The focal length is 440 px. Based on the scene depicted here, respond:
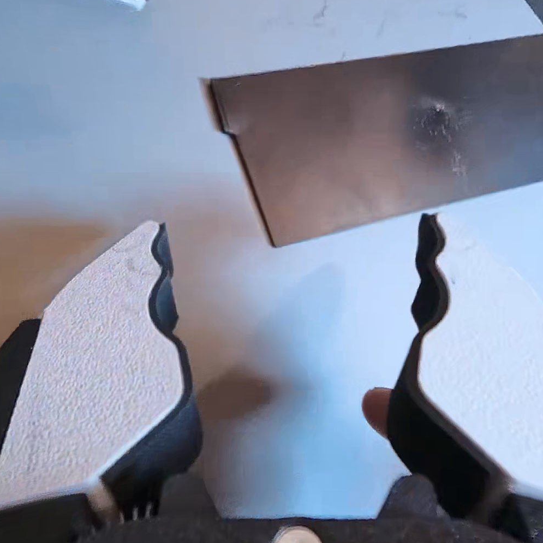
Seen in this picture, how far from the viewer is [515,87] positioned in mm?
204

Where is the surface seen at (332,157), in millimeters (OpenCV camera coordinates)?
(27, -49, 183)

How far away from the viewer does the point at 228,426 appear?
16.1 centimetres

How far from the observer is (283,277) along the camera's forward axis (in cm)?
17.2

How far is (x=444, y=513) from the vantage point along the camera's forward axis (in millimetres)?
72

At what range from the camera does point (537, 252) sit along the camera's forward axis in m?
0.192

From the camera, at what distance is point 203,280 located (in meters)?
0.168

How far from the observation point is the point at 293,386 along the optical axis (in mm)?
167

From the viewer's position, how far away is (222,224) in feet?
0.564

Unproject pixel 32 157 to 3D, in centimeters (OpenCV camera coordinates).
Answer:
(-8.6, -4.2, 16.5)

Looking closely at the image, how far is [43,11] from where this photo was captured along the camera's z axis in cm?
17.4
